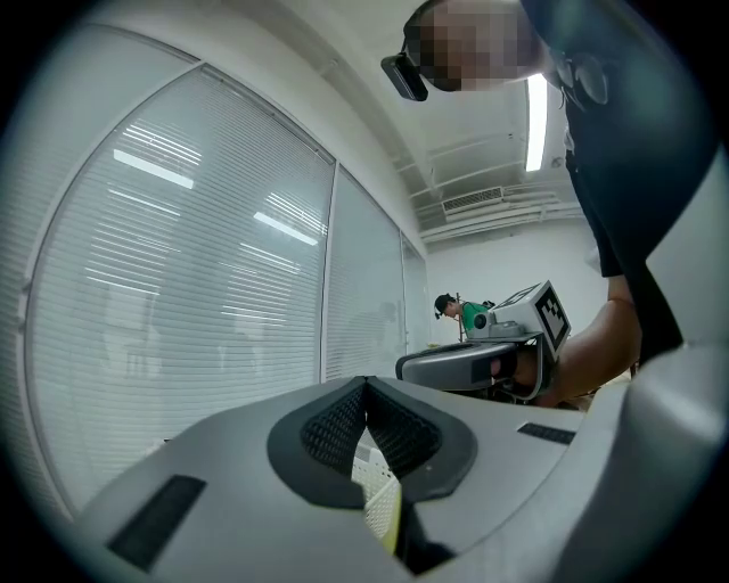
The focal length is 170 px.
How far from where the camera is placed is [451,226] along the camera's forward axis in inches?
93.00

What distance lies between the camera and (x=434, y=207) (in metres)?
2.60

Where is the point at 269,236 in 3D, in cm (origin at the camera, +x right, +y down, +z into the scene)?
(-38.7, -22.5, 62.9)

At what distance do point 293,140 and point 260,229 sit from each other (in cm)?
64.1

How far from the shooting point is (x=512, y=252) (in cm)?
216.6

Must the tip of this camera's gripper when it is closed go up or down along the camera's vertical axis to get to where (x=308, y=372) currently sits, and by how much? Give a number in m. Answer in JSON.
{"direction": "down", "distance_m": 0.305}

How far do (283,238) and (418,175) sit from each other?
2.54 metres

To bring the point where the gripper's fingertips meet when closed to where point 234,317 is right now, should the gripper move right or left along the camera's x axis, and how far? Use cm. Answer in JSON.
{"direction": "left", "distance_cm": 44.4}

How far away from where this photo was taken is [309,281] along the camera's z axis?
77.3 cm

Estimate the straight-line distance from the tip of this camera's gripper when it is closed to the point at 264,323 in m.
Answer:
0.60

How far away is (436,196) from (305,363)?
2946 millimetres

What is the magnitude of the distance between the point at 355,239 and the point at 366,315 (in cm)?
51.2

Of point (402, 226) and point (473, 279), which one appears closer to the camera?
point (402, 226)

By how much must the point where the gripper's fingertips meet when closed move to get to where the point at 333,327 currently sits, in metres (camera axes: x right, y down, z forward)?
(-0.167, 0.128, 0.739)

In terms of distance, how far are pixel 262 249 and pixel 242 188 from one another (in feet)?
0.89

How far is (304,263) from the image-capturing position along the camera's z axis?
761 millimetres

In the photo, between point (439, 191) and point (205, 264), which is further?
point (439, 191)

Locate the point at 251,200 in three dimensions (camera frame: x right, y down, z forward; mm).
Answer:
(-453, -363, 568)

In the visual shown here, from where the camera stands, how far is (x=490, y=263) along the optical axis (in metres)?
2.31

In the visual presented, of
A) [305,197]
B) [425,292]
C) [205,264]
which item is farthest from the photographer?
[425,292]

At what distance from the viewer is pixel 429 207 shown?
2.60m

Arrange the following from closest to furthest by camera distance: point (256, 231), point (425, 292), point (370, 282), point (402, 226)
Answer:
1. point (256, 231)
2. point (370, 282)
3. point (402, 226)
4. point (425, 292)

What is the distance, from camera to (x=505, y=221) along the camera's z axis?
6.581ft

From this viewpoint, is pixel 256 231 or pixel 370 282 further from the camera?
pixel 370 282

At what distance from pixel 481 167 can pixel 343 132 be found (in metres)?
2.07

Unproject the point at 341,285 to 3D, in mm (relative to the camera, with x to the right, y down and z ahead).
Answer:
(-130, -34, 942)

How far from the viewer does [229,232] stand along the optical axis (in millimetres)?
498
